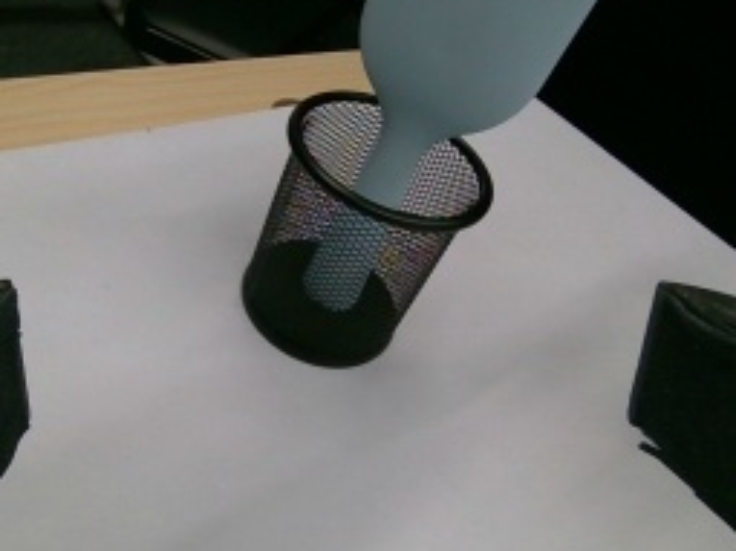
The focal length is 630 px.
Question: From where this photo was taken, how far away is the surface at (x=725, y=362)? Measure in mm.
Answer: Roughly 81 mm from the viewpoint.

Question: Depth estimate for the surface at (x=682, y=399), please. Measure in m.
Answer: It's roughly 0.087 m from the lens.

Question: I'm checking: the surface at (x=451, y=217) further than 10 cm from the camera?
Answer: Yes

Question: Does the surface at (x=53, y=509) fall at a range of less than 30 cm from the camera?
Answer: Yes

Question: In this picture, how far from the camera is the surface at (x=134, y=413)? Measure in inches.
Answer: Looks like 9.7 in.

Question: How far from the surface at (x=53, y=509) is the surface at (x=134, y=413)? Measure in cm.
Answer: Around 4.9 cm.

